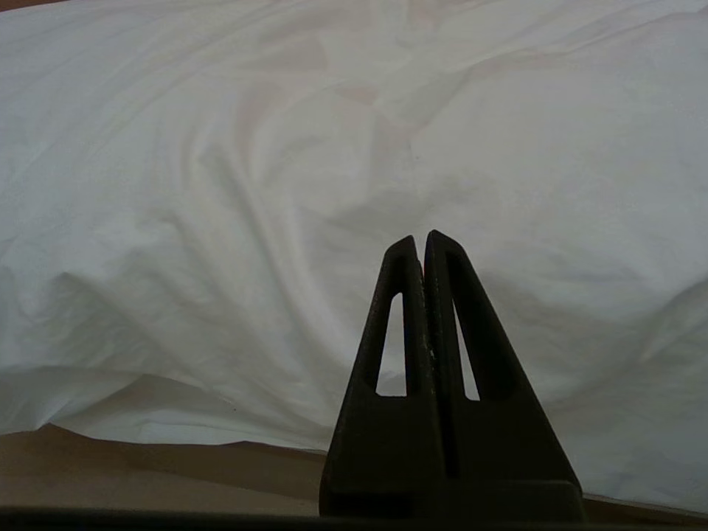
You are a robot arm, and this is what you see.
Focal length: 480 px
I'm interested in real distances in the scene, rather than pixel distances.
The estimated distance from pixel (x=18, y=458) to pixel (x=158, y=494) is 26.5 cm.
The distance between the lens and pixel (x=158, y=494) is 77.8 cm.
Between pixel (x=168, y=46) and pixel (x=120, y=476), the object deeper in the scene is pixel (x=120, y=476).
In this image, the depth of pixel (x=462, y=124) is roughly 29.2 cm.
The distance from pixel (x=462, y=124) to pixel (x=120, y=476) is 80.6 cm.
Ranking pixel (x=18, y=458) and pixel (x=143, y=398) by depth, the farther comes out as pixel (x=18, y=458).
